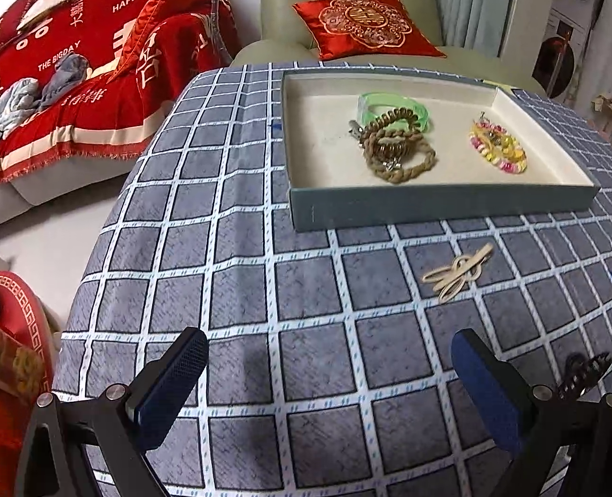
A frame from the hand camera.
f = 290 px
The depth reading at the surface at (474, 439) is 0.101 m.
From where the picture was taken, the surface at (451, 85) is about 0.294 m away.
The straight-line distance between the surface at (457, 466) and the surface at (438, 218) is 0.153 m.
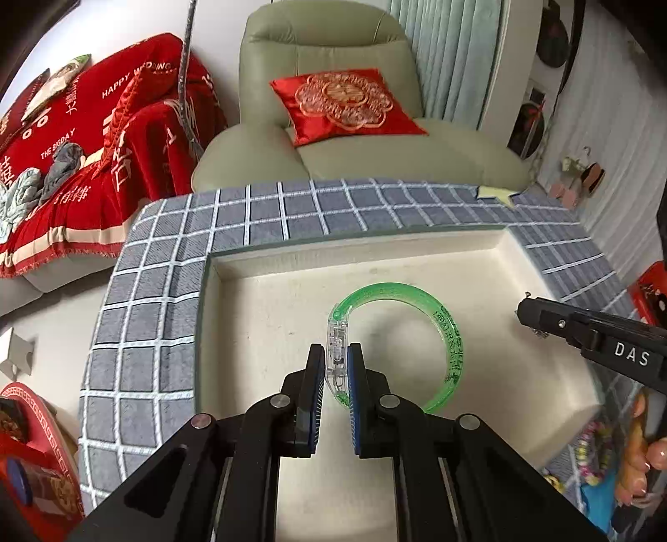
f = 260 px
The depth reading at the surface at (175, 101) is 0.529 m.
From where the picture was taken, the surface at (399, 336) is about 0.181 m away.
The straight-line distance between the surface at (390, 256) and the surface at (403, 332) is 0.072 m.
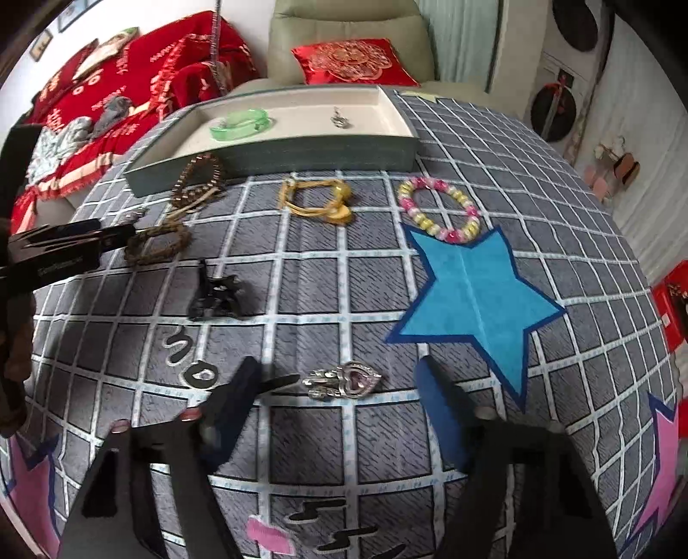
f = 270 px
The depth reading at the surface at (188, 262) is 0.161 m.
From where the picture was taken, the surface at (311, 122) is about 0.275 m away.
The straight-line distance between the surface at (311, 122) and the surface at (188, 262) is 0.231 m.
